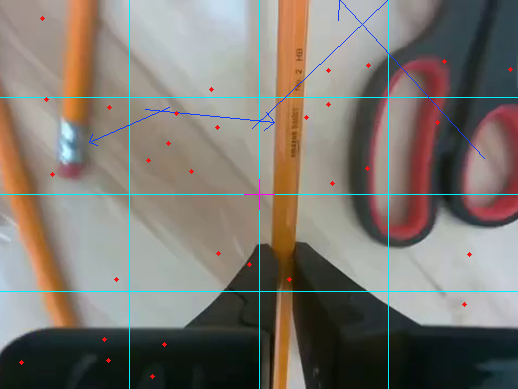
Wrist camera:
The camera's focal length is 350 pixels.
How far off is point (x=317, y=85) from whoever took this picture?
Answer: 124 mm
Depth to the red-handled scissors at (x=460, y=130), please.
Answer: 130 mm
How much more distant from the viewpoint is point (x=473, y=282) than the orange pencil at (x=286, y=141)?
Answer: 59 mm
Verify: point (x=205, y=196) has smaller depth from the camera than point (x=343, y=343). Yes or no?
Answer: No
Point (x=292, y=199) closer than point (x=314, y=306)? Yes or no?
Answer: No
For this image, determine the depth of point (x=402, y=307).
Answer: 153 mm
